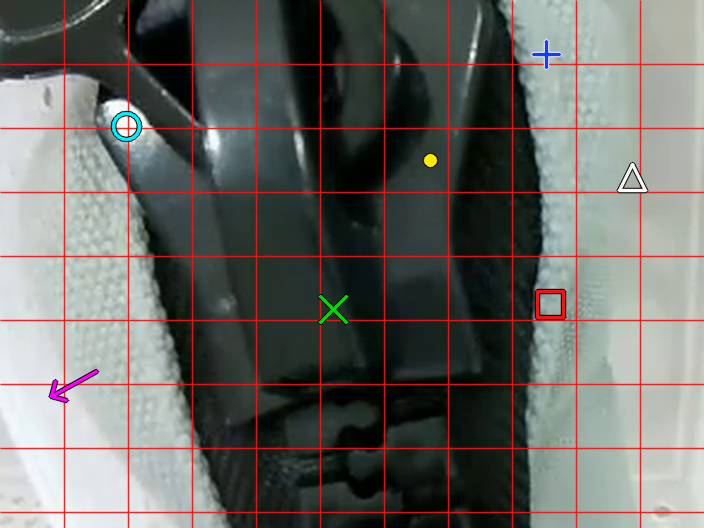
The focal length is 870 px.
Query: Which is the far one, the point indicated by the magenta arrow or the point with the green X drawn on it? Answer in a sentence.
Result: My answer is the point indicated by the magenta arrow.
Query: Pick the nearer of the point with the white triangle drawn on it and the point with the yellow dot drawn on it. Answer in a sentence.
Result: That's the point with the yellow dot drawn on it.
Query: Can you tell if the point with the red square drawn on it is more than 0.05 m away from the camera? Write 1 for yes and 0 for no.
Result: 1
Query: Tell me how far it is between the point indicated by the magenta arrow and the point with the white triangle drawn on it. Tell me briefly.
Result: About 0.187 m apart.
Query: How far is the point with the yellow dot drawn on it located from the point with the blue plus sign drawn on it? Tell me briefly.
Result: Best guess: 0.015 m.
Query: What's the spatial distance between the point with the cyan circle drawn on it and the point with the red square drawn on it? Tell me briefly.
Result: Estimated: 0.041 m.
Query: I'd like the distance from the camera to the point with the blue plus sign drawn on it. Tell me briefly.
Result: 0.075 m from the camera.
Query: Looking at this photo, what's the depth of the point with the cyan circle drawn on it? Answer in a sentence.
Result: It's 0.073 m away.
